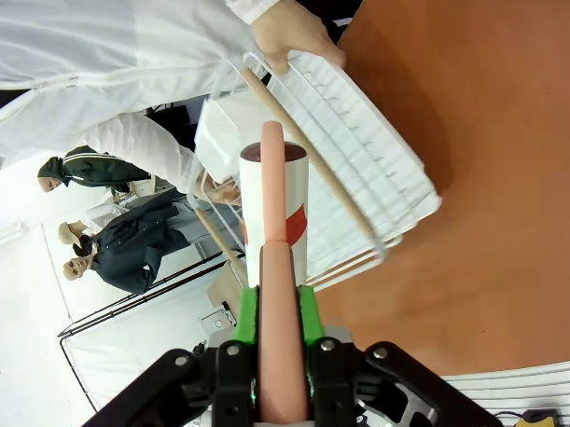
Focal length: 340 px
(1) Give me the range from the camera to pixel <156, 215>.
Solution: About 222.5 cm.
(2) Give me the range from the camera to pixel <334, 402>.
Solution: About 8.5 cm.
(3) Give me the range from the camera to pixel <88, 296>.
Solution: About 402.1 cm.
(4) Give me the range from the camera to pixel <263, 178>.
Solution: About 16.3 cm.
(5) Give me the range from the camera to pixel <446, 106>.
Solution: About 40.0 cm.
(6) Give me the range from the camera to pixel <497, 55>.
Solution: About 31.0 cm.
